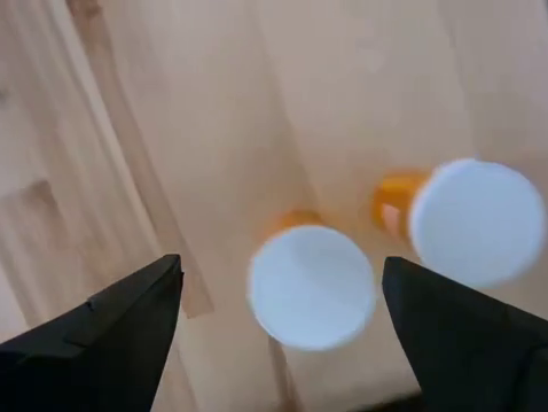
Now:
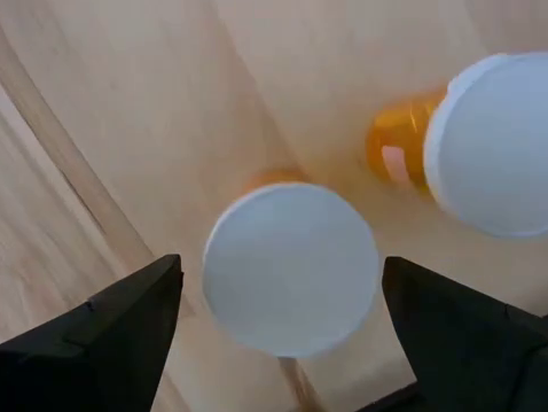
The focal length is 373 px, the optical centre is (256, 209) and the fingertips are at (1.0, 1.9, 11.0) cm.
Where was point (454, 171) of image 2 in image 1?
[428, 235]
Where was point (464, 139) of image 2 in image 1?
[438, 217]
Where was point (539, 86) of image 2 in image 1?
[491, 188]
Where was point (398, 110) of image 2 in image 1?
[398, 180]
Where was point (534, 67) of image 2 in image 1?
[489, 174]
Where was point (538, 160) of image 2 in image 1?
[486, 239]
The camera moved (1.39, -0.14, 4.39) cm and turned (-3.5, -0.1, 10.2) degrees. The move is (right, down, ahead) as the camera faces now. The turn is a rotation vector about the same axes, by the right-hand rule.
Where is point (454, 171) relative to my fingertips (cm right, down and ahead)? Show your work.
In image 1: (428, 235)
Lens distortion: small
Without the rotation = (428, 235) rotated by (3.5, 0.1, -10.2) degrees = (429, 181)
Shift in x = 429 − 454 = -25 px
Pixels from centre = 429 − 256 = 173 px
Depth = (focal length × move right − pixels from centre × move ahead) / shift = (373 × 1.39 − 173 × 4.39) / (-25) = (518.47 − 759.47) / (-25) = -241 / (-25) = 9.6 cm
Right of the camera = (x − centre x) × depth / focal length = (454 − 256) × 9.6 / 373 = 5.1 cm
Down from the camera = (y − centre y) × depth / focal length = (171 − 209) × 9.6 / 373 = -1.0 cm
From the fingertips = (right, down, depth) − fingertips = (5.1, -1.0, 9.6) − (1.0, 1.9, 11.0) = (4.1, -2.9, -1.4) cm
If I closed now, would that point be between the fingertips? no
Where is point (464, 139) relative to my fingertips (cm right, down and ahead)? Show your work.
In image 1: (438, 217)
Lens distortion: small
Without the rotation = (438, 217) rotated by (3.5, 0.1, -10.2) degrees = (436, 162)
Shift in x = 436 − 464 = -28 px
Pixels from centre = 436 − 256 = 180 px
Depth = (focal length × move right − pixels from centre × move ahead) / shift = (373 × 1.39 − 180 × 4.39) / (-28) = (518.47 − 790.2) / (-28) = -271.73 / (-28) = 9.7 cm
Right of the camera = (x − centre x) × depth / focal length = (464 − 256) × 9.7 / 373 = 5.4 cm
Down from the camera = (y − centre y) × depth / focal length = (139 − 209) × 9.7 / 373 = -1.8 cm
From the fingertips = (right, down, depth) − fingertips = (5.4, -1.8, 9.7) − (1.0, 1.9, 11.0) = (4.4, -3.7, -1.3) cm
If I closed now, would that point be between the fingertips? no
